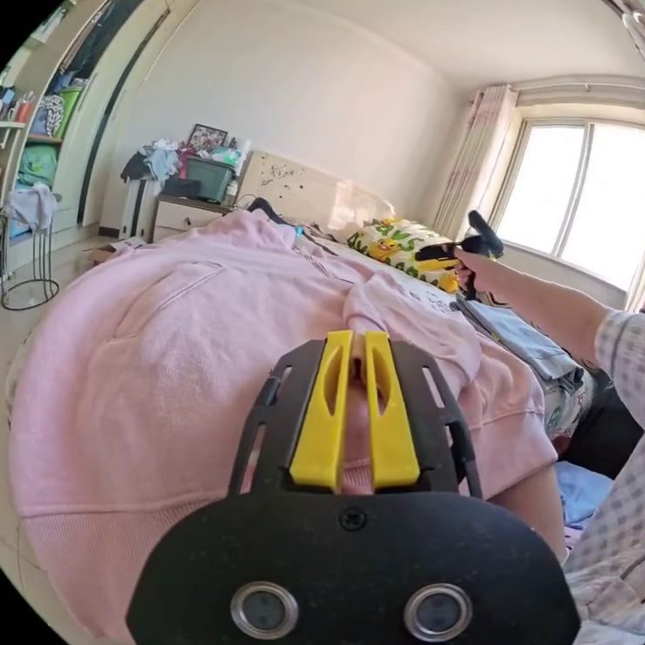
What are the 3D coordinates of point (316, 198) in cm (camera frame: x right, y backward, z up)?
(-9.8, -273.3, 146.7)

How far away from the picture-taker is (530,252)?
5.769 ft

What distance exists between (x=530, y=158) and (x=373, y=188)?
2084 mm

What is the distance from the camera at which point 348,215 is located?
291.4 cm

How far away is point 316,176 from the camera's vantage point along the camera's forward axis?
8.690ft

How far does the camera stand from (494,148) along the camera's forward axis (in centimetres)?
199.9

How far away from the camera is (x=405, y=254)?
6.358 feet

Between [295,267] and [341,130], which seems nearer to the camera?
[295,267]

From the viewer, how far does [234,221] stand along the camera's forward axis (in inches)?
24.49

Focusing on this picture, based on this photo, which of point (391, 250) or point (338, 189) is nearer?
point (391, 250)

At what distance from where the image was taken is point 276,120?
7.415 ft

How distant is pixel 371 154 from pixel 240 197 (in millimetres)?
1689

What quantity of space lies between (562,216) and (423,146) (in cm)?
206.1

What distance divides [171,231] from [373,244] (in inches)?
72.45

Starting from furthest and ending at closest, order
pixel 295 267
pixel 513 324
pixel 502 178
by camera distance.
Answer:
1. pixel 502 178
2. pixel 513 324
3. pixel 295 267

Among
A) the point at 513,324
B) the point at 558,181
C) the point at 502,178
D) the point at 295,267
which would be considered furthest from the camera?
the point at 502,178

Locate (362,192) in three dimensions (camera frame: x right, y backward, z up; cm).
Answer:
(47.1, -287.6, 166.6)

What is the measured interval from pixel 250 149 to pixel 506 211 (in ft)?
10.17

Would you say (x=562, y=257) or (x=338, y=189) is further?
(x=338, y=189)

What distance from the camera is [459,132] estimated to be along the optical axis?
7.973 feet

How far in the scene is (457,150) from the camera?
8.072 ft

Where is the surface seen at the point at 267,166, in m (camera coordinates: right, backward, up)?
(-0.671, -2.440, 1.740)

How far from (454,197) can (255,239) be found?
2.88m
